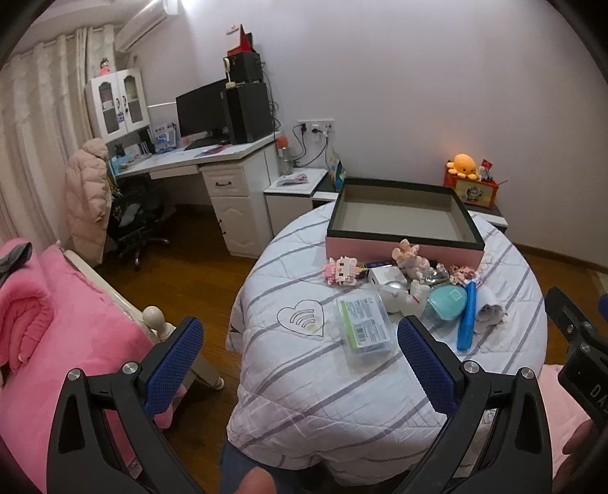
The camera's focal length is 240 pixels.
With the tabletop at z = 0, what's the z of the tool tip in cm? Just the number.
16.0
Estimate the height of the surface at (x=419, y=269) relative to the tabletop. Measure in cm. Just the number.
2.4
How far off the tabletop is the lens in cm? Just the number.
26.8
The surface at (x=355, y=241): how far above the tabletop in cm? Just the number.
3.7
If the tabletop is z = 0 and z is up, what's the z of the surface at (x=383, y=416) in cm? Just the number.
0.0
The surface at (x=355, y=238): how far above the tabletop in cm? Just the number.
4.1
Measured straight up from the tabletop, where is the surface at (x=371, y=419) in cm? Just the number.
0.0
